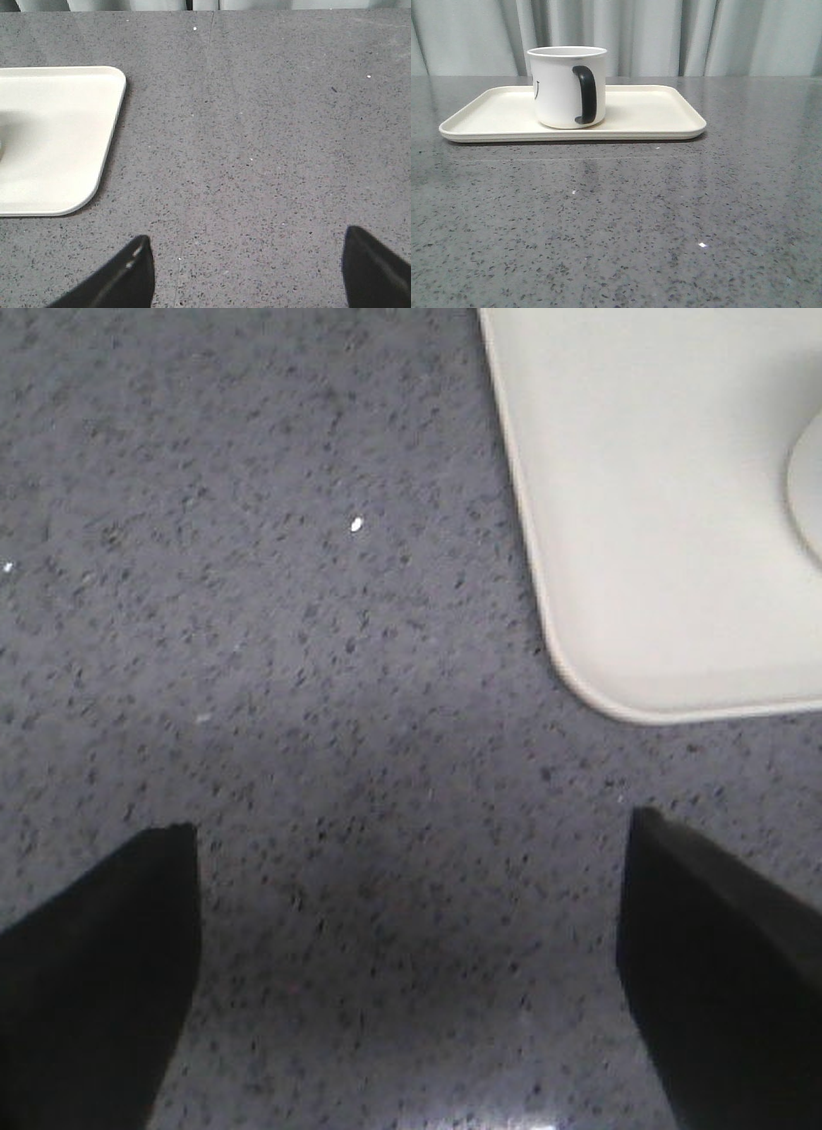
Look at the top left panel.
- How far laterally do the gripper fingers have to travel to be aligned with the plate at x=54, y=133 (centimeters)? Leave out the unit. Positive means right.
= -22.6
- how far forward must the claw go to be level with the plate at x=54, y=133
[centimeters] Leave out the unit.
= 32.4
